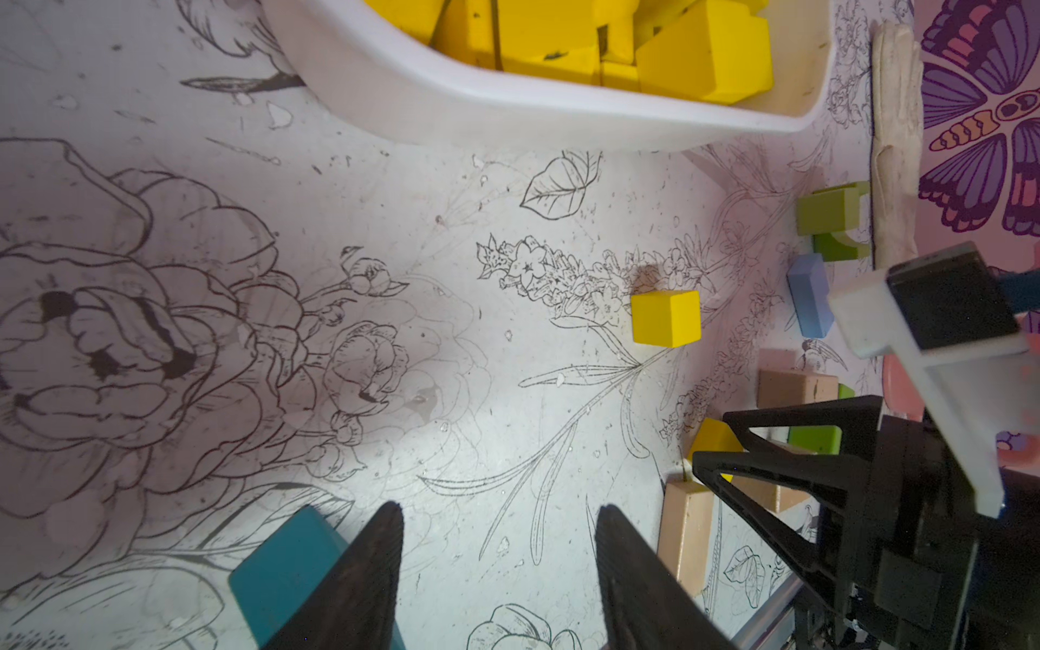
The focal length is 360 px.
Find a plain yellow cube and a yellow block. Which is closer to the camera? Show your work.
Plain yellow cube: pixel (666, 312), depth ≈ 18.5 cm
Yellow block: pixel (463, 37), depth ≈ 11.6 cm
Comparison: 11.6 < 18.5
Closer to the camera: yellow block
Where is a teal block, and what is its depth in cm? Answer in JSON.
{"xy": [276, 578], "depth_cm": 11.4}
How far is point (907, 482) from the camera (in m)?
0.151
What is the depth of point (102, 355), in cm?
9.9
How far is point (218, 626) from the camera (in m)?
0.114
